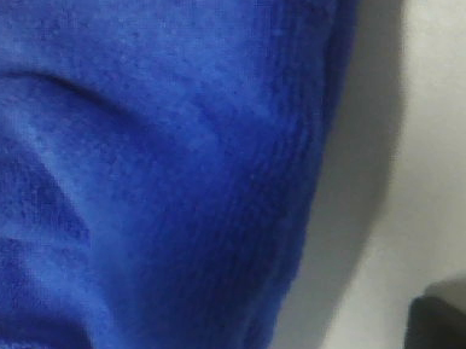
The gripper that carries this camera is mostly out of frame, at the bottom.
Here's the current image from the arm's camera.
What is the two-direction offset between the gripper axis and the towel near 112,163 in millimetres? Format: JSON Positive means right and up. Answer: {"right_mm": -15, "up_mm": 38}
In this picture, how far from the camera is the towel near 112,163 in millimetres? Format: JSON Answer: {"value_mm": 110}
